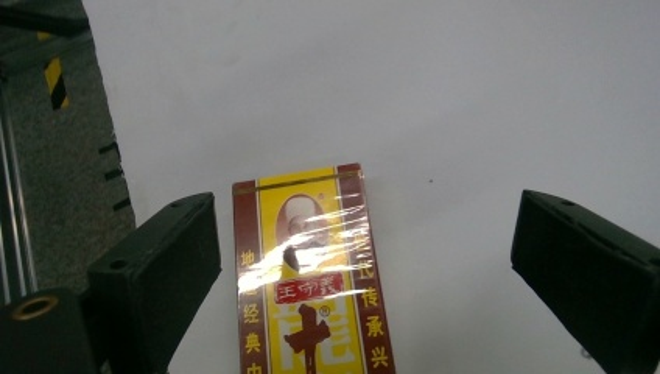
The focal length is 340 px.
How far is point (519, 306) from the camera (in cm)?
14.8
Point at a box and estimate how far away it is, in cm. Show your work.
Pixel: (312, 321)
Edges: (238, 286), (375, 267)
Span in the image = √((375 − 238)² + (286 − 267)²) = 138 px
Actual span ≈ 5.7 cm
Distance from the camera = focal length × actual span ÷ span in the image = 340 × 5.7 ÷ 138 = 14.0 cm
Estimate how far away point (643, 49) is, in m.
0.179
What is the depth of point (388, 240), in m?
0.163
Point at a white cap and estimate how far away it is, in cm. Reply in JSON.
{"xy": [299, 206], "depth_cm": 14.9}
